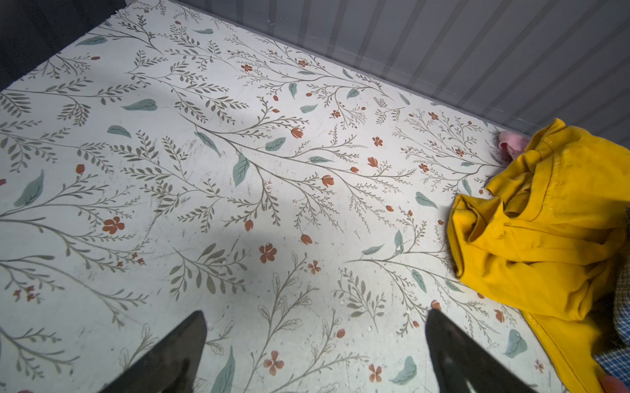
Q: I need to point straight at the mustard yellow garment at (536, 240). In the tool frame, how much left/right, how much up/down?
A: right 27.4 centimeters, down 7.9 centimeters
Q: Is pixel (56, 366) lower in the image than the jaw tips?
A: yes
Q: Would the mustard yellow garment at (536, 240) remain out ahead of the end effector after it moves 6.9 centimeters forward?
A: yes
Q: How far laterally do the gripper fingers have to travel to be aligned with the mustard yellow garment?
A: right 27.4 centimeters
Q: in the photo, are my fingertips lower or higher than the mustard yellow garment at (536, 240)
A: lower
